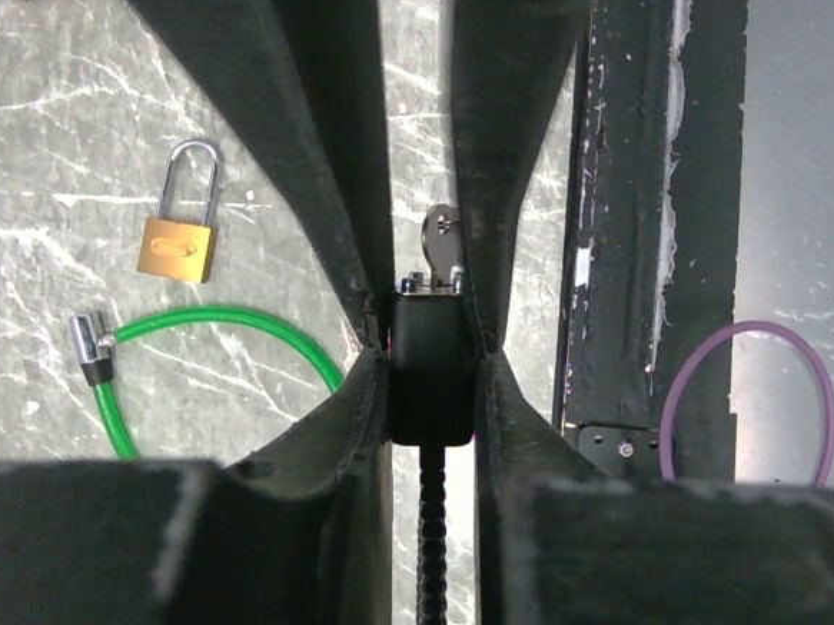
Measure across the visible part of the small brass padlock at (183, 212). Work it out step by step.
Physical size ≈ 11.7 cm
Endpoints: (171, 278), (197, 139)
Apparent size = √((197 − 171)² + (278 − 139)²) = 141 px
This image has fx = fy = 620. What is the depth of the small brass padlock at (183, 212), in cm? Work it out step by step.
Distance = focal length × physical size / apparent size = 620 × 11.7 / 141 = 51.4 cm
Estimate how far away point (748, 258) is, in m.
0.46
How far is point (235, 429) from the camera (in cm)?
49.6
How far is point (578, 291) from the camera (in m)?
0.47
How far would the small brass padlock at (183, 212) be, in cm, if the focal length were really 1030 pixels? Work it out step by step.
Distance = focal length × physical size / apparent size = 1030 × 11.7 / 141 = 85.5 cm
